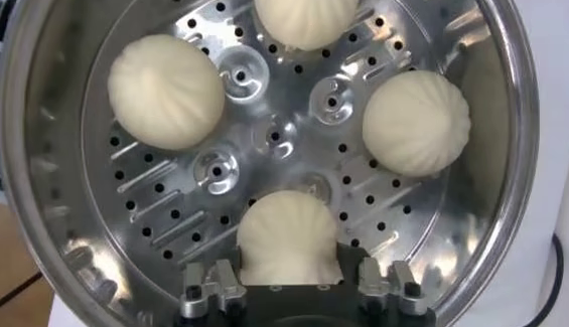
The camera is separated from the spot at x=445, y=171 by 260 mm.
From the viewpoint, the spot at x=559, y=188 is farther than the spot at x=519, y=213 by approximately 235 mm.
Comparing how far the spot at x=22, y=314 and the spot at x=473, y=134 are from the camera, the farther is the spot at x=22, y=314.
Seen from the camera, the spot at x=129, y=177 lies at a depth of 242 mm.
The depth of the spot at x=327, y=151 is 257 mm.
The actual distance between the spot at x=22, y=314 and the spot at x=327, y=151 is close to 1346 mm.
